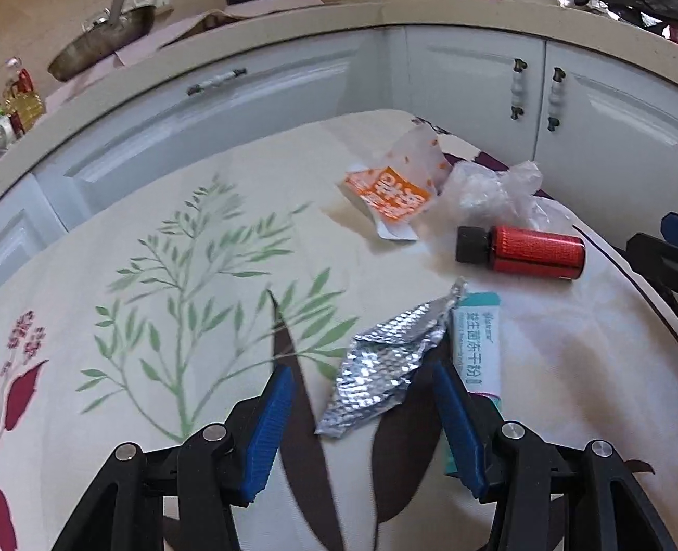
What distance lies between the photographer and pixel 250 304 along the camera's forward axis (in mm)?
171

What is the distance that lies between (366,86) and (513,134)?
1.204 feet

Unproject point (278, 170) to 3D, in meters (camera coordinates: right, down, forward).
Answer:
(-0.058, -0.100, 0.289)

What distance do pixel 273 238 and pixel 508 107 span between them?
53.8 centimetres

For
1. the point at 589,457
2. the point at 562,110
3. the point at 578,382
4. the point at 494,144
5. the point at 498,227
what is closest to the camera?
the point at 589,457

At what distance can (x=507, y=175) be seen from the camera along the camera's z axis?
0.515 feet

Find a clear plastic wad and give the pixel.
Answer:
[499, 191]

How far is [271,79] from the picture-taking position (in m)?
0.552

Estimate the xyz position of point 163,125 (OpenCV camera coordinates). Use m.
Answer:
(-0.331, -0.282, 0.484)

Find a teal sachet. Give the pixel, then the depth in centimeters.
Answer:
[478,347], 12.1 centimeters

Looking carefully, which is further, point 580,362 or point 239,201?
point 239,201

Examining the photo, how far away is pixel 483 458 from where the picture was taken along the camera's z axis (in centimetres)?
6.4

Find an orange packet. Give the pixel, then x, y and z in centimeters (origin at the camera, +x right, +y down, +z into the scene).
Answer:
(389,196), at (3.1, -4.9, 19.2)

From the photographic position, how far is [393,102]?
74.1 centimetres

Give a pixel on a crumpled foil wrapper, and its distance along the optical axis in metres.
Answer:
(384, 363), 0.123 metres

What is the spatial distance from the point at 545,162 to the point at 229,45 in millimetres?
625

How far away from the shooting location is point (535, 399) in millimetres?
105

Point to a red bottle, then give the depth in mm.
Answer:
[530, 252], 138 mm

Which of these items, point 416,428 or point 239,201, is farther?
point 239,201

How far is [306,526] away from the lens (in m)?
0.088

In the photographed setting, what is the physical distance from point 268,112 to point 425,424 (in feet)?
2.127

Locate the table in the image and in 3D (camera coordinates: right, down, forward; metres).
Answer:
(150,337), at (-0.114, 0.035, 0.166)

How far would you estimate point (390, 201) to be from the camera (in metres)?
0.191
